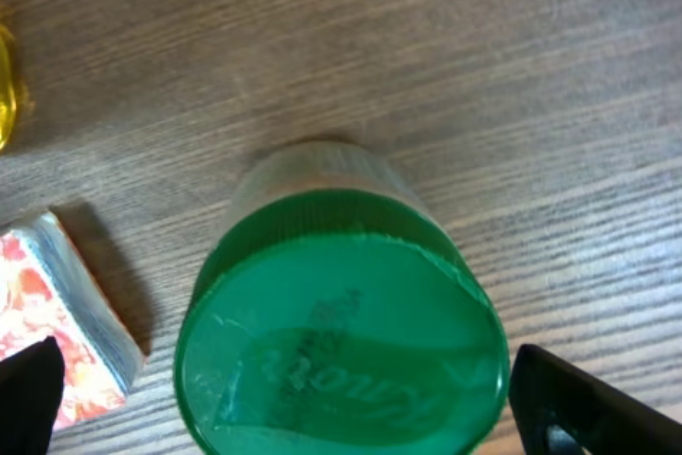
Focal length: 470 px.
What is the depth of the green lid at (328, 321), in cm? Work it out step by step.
Physical size ≈ 5.8 cm
Edges: (184, 323), (498, 320)
Size in pixels = √((498 − 184)² + (323 − 320)²) = 314 px
Depth = focal length × physical size / size in pixels = 470 × 5.8 / 314 = 8.7 cm
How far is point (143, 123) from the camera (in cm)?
16.0
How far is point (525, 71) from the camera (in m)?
0.151
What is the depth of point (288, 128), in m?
0.159
